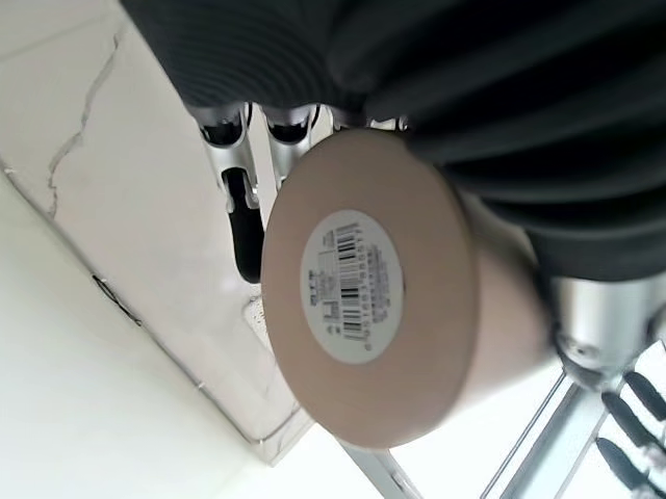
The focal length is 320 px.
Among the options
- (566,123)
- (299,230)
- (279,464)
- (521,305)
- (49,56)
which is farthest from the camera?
(279,464)

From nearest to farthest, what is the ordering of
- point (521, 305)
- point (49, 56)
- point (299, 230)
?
point (521, 305) < point (299, 230) < point (49, 56)

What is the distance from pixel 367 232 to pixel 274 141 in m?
0.065

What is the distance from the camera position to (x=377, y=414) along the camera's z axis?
84 mm

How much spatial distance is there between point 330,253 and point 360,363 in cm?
3.1

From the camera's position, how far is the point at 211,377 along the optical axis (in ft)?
2.078

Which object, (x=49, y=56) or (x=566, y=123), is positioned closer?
(x=566, y=123)

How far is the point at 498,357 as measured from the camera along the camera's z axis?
0.073 m

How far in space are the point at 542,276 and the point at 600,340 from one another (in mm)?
21

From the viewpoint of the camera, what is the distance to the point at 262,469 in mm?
639

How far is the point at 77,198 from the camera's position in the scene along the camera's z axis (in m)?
0.544

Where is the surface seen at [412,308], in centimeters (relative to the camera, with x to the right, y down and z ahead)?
(1.7, 0.9, 7.5)

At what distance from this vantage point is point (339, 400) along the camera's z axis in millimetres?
94

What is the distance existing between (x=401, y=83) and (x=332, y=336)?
0.065 metres

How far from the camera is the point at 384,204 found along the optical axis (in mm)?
79

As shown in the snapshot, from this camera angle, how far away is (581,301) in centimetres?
7.5

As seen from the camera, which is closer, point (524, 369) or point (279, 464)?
point (524, 369)

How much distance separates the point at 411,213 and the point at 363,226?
0.014 metres

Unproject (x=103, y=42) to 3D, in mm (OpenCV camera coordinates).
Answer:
(-407, -393, 562)

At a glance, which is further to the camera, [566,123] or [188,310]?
[188,310]

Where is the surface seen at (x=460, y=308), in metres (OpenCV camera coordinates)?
(0.026, 0.009, 0.069)

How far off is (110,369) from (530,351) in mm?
603

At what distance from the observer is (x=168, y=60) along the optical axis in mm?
78
